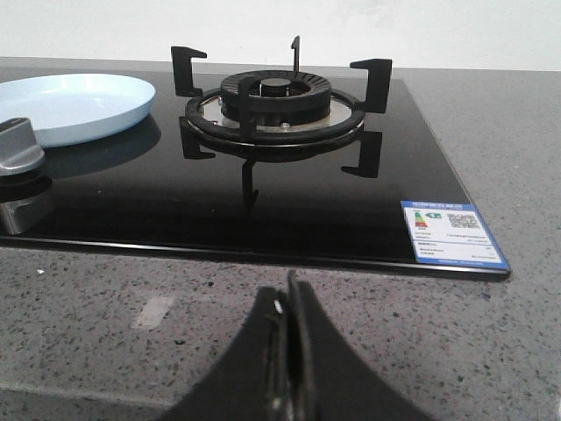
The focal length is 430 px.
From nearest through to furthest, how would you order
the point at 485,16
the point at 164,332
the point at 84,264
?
the point at 164,332 → the point at 84,264 → the point at 485,16

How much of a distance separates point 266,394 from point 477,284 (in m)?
0.189

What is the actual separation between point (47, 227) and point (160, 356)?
125mm

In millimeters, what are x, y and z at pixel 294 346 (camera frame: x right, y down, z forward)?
(3, 29, 87)

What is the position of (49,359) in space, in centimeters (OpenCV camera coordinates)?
(-9.4, 6.6, 18.0)

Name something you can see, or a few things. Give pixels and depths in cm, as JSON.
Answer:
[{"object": "blue energy label", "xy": [451, 233], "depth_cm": 25.2}]

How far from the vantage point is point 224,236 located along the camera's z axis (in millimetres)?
250

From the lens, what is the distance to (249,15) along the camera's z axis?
2.154 feet

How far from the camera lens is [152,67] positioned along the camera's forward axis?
0.663m

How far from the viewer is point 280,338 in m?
0.087

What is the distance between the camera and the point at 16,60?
69.9 cm

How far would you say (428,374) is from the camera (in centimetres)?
17.6

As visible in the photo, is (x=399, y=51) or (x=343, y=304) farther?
(x=399, y=51)

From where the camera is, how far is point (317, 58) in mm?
678

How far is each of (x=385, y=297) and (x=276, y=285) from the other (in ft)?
0.179

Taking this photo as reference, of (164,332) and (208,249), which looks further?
(208,249)

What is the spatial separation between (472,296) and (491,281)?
18mm

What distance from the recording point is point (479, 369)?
0.178 metres
